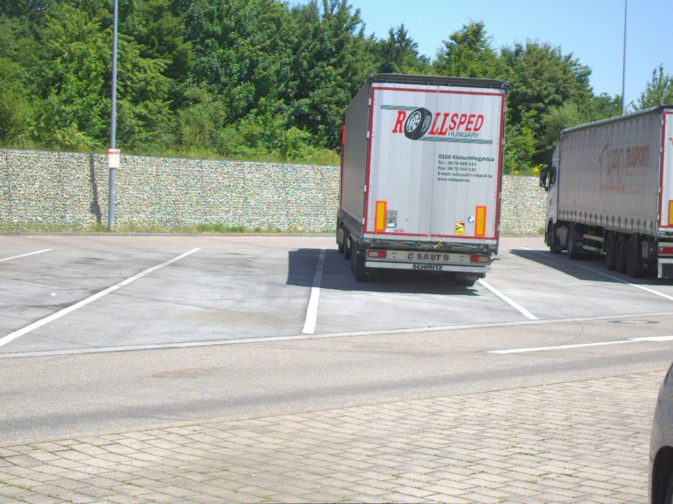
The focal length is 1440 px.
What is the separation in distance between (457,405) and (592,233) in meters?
32.6

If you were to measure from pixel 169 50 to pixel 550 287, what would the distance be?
28856mm

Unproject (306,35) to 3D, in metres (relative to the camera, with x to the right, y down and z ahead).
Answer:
(-1.26, -8.96, 59.83)

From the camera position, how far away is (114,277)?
89.5 ft

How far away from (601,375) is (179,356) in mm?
4589

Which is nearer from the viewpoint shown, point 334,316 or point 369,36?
point 334,316

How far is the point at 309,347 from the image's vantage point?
17074 mm

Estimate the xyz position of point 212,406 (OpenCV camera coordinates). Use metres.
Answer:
(-0.97, 1.20, 11.25)

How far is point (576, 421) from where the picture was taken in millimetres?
10059

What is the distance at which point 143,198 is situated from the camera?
162 feet

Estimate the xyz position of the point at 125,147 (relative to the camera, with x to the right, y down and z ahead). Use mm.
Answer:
(-6999, -3449, 47788)

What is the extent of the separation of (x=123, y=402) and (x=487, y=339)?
7.98 m

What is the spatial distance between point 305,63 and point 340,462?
51.9m

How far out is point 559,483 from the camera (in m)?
7.86

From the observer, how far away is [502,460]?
27.5 feet

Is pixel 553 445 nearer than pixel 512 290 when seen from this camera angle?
Yes

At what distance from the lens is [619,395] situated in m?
11.5

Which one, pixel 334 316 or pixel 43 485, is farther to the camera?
pixel 334 316

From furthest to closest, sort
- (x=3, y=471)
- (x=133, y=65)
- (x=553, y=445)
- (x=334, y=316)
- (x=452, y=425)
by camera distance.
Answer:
(x=133, y=65)
(x=334, y=316)
(x=452, y=425)
(x=553, y=445)
(x=3, y=471)

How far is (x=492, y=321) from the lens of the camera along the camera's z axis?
22.0 m

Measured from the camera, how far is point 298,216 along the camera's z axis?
54313 mm

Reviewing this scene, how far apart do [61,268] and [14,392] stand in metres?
17.1

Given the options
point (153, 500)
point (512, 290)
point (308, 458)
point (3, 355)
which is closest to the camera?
point (153, 500)
